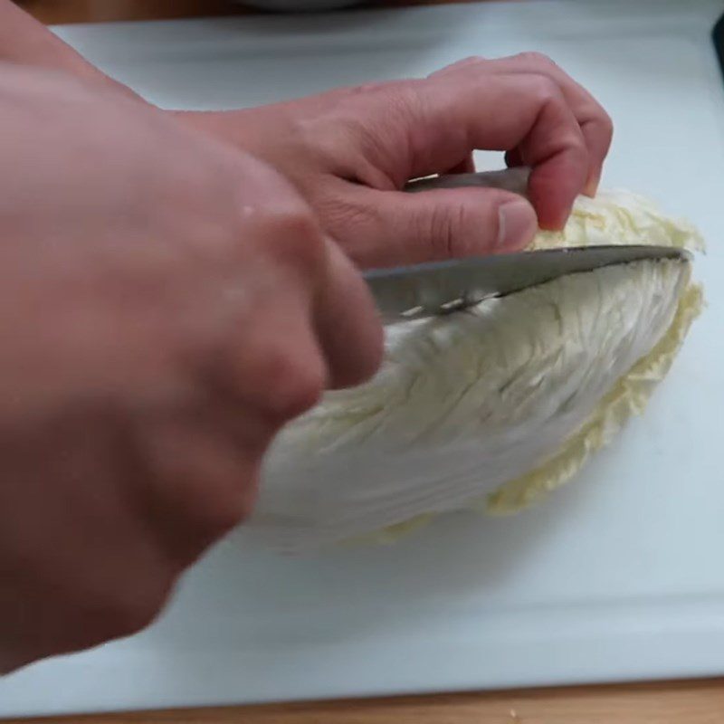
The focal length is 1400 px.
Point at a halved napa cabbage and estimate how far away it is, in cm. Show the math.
Location: (490, 395)
Edge pixels: (258, 536), (700, 246)
Size in pixels = sqrt((700 - 258)^2 + (536 - 246)^2) = 529 px
Physical size: about 21.2 cm
Depth = focal length * physical size / size in pixels = 1400 * 21.2 / 529 = 56.1 cm
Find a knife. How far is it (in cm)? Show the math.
Location: (491, 276)
Edge pixels: (375, 298), (687, 252)
Size in pixels = sqrt((687 - 375)^2 + (298 - 252)^2) = 315 px
Physical size: about 11.8 cm
Depth = focal length * physical size / size in pixels = 1400 * 11.8 / 315 = 52.4 cm
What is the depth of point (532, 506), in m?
0.63
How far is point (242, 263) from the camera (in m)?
0.34
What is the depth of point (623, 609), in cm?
60.8
